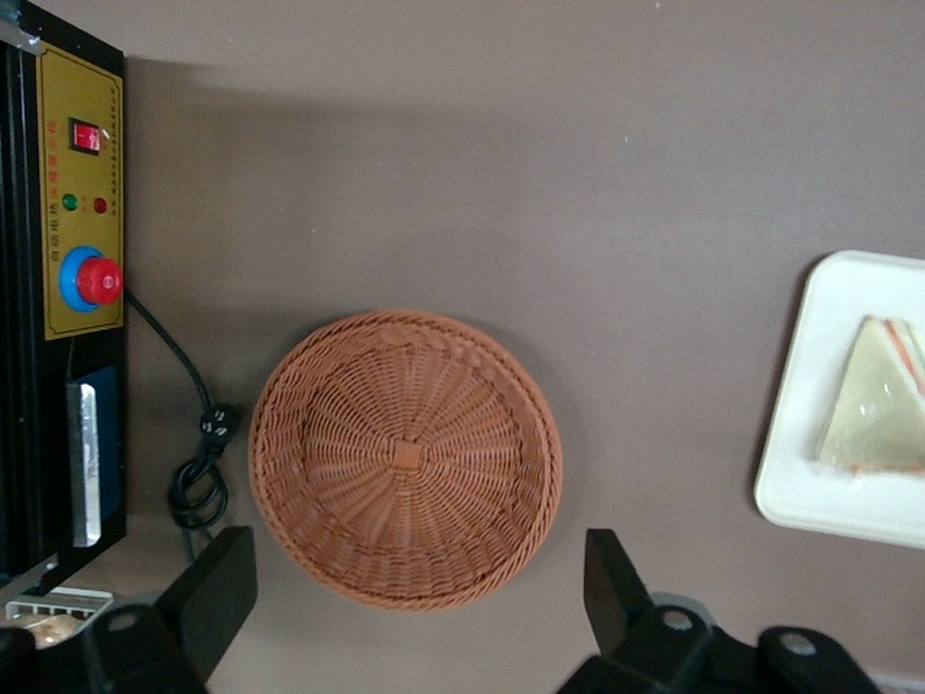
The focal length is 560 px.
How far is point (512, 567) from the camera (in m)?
0.523
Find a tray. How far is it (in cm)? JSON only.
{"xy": [810, 477], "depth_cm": 54.2}
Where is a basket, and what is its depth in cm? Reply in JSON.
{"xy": [405, 456], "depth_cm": 55.5}
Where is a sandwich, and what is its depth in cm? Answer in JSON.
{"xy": [875, 411], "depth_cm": 52.6}
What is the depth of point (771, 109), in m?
0.488
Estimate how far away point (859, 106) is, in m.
0.483
